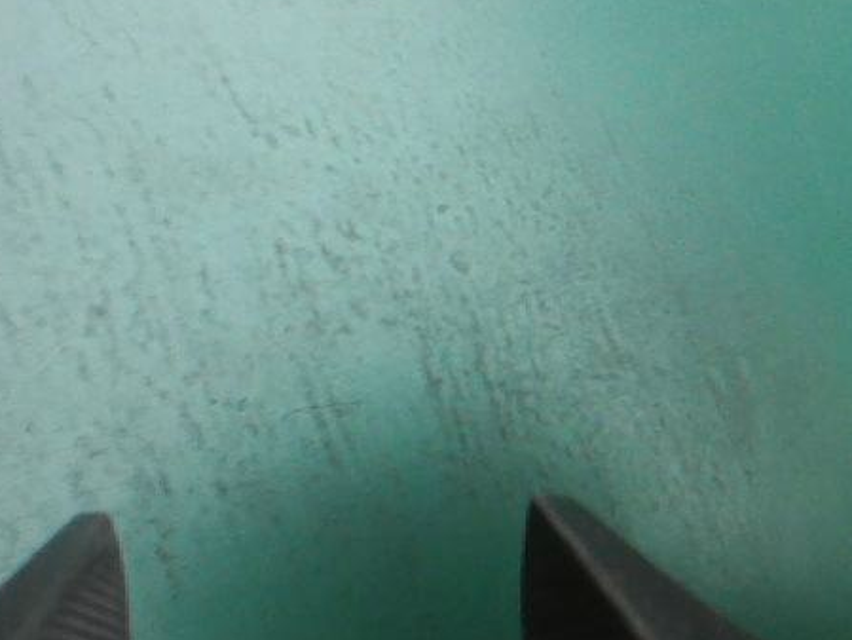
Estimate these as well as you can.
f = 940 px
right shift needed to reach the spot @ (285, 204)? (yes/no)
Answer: No.
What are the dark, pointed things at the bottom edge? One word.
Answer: Gripper
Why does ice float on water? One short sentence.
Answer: Ice is less dense than liquid water.
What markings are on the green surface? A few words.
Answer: Dark scuffs and specks
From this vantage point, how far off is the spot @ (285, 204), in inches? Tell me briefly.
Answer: About 13.7 inches from the camera.
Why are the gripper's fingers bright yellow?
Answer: The gripper's fingers aren't yellow; they are dark grey.
